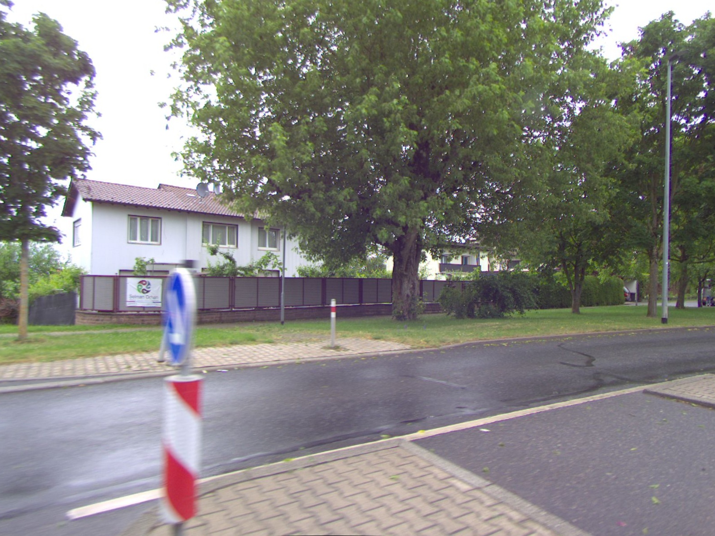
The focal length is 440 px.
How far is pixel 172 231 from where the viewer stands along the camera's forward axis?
2653 centimetres

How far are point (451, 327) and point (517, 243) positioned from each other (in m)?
11.3

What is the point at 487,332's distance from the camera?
1006 centimetres

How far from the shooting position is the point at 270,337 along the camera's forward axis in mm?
9008

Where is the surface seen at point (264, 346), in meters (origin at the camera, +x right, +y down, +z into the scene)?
(-1.70, 1.37, 7.93)

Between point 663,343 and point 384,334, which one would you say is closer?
point 384,334

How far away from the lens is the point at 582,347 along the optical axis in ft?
30.1

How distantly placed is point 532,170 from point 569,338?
18.5ft

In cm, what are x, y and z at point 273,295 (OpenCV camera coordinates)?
(-366, 115, 1882)

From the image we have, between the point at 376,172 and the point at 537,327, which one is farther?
the point at 376,172

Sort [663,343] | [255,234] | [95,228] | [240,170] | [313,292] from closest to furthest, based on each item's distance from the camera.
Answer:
1. [663,343]
2. [240,170]
3. [313,292]
4. [95,228]
5. [255,234]

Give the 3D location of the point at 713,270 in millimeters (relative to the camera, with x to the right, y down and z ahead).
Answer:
(26168, 182, 33930)

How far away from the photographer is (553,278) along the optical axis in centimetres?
2781

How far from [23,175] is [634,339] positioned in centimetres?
1432

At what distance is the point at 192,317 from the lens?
16.1 m

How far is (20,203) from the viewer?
9.47m

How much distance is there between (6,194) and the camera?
9078mm

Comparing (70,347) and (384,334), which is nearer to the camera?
(70,347)

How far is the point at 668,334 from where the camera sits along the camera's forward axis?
1178 cm

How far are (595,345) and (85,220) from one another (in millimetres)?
25456

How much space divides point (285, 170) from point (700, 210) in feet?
77.6

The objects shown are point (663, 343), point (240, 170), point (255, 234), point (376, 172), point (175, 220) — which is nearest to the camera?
point (663, 343)

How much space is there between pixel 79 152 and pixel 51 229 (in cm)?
213
